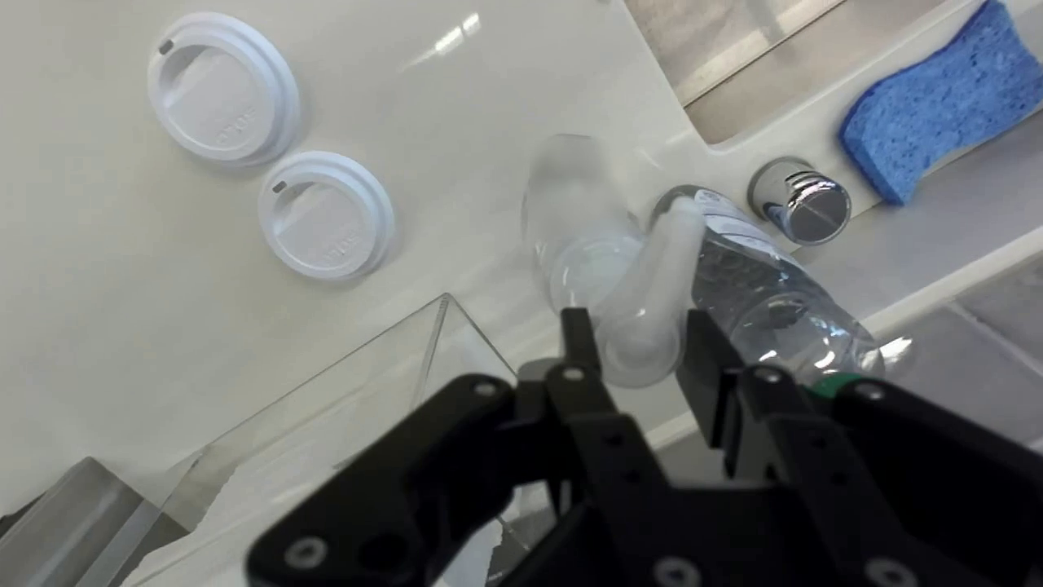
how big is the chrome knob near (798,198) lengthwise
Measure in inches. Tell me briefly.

It comes to about 2.6 inches.

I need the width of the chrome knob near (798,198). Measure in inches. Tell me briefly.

1.5 inches, roughly.

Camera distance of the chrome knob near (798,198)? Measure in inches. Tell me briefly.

It's roughly 13.9 inches from the lens.

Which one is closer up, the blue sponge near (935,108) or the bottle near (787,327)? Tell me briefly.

I'd say the bottle.

